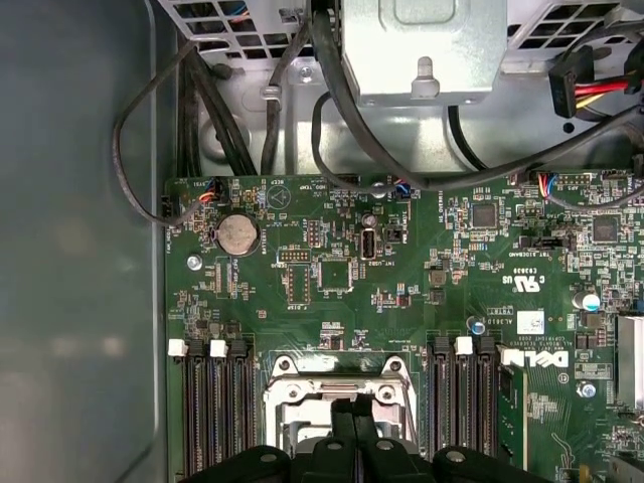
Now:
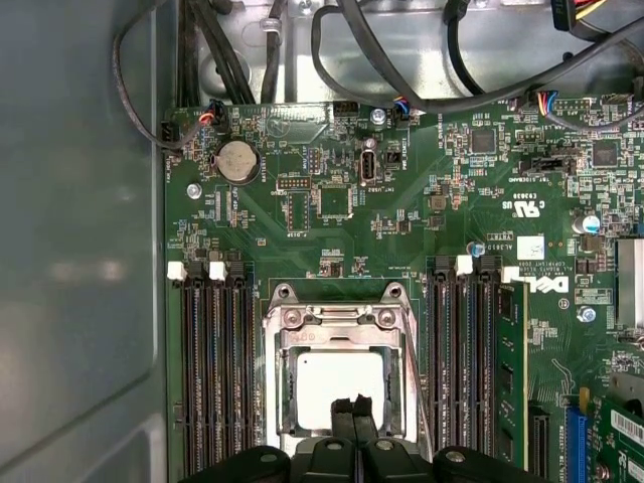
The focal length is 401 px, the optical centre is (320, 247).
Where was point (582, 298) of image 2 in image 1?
[581, 373]
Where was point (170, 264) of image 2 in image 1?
[171, 341]
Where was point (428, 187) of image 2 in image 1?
[428, 261]
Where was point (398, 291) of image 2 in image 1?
[399, 364]
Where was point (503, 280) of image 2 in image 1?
[503, 361]
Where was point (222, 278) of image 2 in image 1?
[223, 355]
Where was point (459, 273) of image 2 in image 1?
[459, 353]
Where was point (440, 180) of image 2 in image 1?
[440, 254]
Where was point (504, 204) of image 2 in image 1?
[504, 279]
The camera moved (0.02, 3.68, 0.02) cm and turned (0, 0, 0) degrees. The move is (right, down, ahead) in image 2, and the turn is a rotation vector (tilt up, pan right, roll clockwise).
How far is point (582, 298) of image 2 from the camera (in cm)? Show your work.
Same point in image 1: (581, 373)
Lens distortion: small
Corrected for the turn = (581, 373) rotated by (0, 0, 0) degrees = (581, 373)
Parallax in y = 373 − 298 = 75 px
Pixels from centre = 373 − 247 = 126 px
Depth = (focal length × move down − pixels from centre × move ahead) ÷ parallax = (401 × 3.68 − 126 × 0.02) ÷ 75 = (1475.68 − 2.52) ÷ 75 = 1473.16 ÷ 75 = 19.6 cm
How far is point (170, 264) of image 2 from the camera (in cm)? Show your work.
Same point in image 1: (171, 341)
Lens distortion: small
Corrected for the turn = (171, 341) rotated by (0, 0, 0) degrees = (171, 341)
Parallax in y = 341 − 264 = 77 px
Pixels from centre = 341 − 247 = 94 px
Depth = (focal length × move down − pixels from centre × move ahead) ÷ parallax = (401 × 3.68 − 94 × 0.02) ÷ 77 = (1475.68 − 1.88) ÷ 77 = 1473.8 ÷ 77 = 19.1 cm
